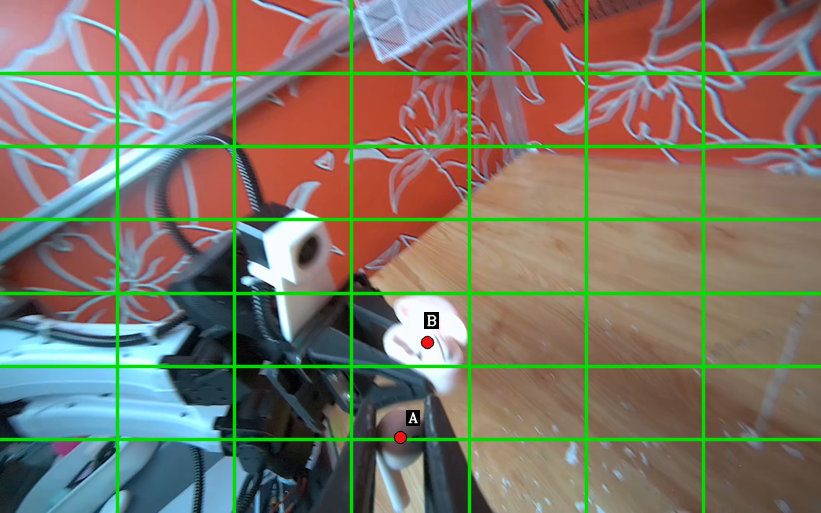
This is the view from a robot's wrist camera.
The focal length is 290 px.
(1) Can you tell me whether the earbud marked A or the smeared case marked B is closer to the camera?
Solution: earbud
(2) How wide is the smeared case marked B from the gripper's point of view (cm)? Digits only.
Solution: 4.6
